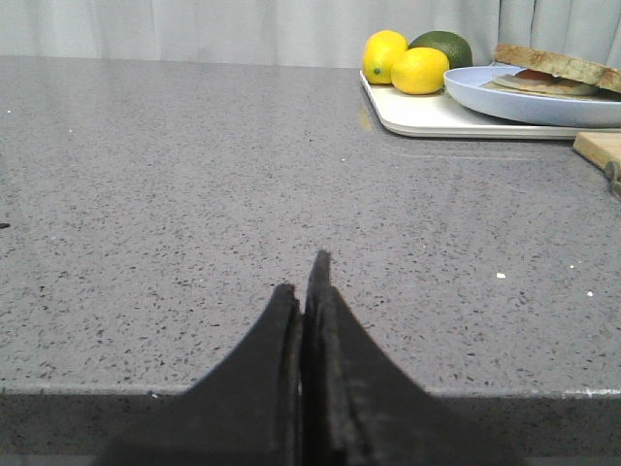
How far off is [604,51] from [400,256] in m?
0.697

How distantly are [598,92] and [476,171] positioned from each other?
20.1 cm

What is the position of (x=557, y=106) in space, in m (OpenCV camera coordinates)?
(0.223, -0.095, 0.435)

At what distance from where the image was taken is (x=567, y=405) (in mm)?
189

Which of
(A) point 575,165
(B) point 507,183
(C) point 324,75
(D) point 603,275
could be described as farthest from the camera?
(C) point 324,75

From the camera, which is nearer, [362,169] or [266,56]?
[362,169]

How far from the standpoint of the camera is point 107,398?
183mm

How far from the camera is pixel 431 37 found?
24.55 inches

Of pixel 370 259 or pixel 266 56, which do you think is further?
pixel 266 56

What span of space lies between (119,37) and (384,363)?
0.767 m

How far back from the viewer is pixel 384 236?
0.958ft

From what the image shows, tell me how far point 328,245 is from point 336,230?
1.8 centimetres

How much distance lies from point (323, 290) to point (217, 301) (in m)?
0.130

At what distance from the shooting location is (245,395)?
0.069 meters

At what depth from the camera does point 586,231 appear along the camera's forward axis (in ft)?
1.007

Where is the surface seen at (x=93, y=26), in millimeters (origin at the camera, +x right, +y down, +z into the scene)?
(-325, -276, 717)

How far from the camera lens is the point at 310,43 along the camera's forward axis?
0.739 meters

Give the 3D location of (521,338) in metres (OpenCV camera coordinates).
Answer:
(0.095, 0.057, 0.217)

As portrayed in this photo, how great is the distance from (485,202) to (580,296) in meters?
0.107

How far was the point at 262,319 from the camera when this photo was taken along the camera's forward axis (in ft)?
0.331

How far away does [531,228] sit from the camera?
30.8cm

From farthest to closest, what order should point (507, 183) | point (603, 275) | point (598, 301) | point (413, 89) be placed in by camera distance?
point (413, 89)
point (507, 183)
point (603, 275)
point (598, 301)
